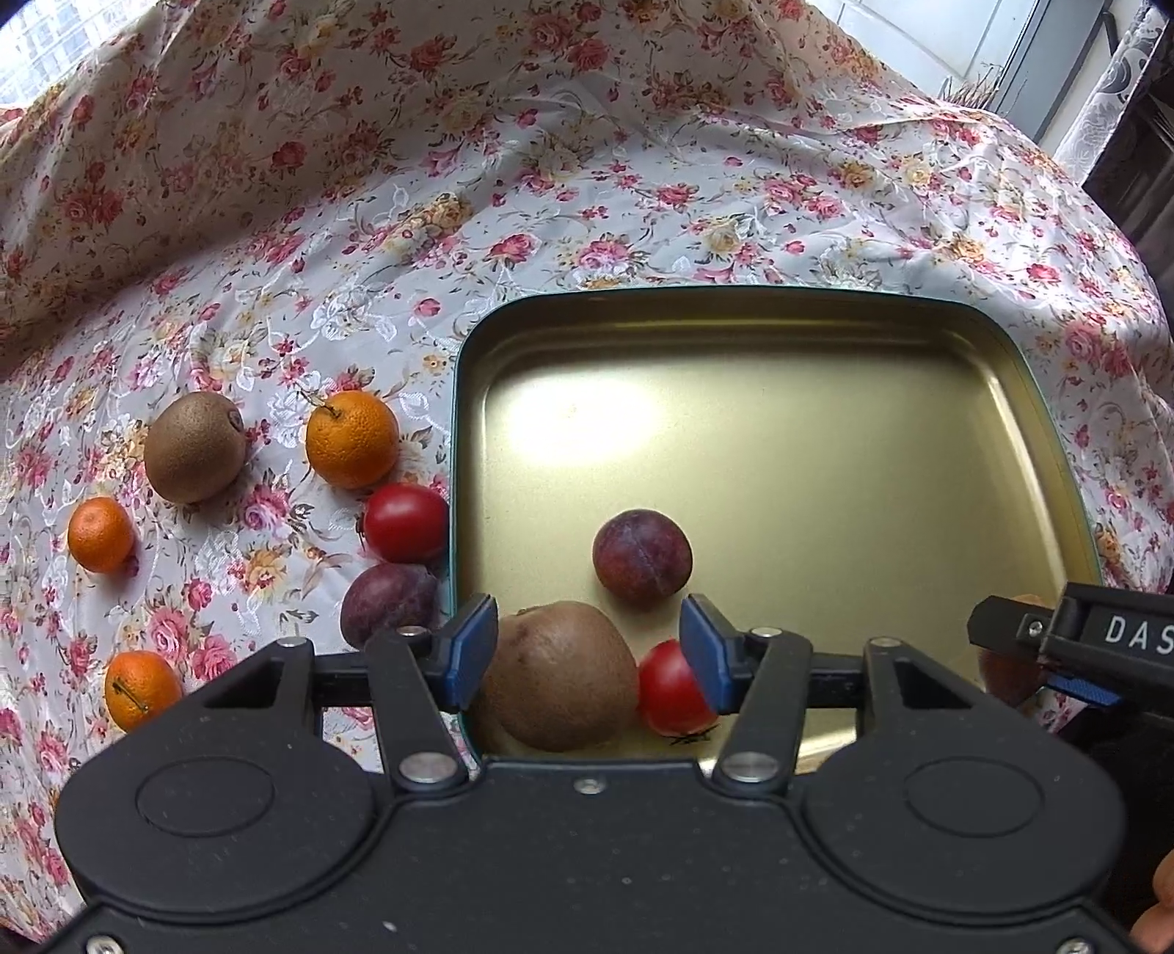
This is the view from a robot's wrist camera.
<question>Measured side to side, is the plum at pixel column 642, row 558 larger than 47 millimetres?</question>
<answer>no</answer>
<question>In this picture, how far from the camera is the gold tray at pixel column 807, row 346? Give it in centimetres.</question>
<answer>26.6 centimetres</answer>
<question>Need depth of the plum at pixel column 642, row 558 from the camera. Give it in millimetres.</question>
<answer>195 millimetres</answer>
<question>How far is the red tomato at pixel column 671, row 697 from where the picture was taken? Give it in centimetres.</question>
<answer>17.8 centimetres</answer>
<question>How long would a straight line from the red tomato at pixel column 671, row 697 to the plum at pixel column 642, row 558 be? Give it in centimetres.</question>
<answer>5.1 centimetres</answer>
